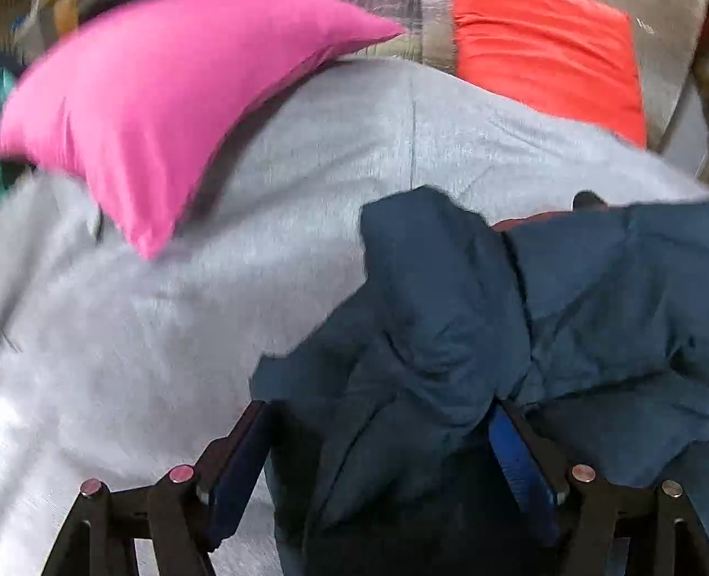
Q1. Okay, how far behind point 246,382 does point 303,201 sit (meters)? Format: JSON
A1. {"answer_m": 0.096}

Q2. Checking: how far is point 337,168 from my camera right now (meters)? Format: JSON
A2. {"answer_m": 0.291}

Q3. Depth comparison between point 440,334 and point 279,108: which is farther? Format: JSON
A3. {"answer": "point 279,108"}

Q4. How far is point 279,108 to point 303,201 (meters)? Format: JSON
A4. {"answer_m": 0.135}

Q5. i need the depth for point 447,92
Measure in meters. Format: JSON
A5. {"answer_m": 0.345}

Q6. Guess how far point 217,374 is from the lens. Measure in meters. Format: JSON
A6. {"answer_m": 0.160}

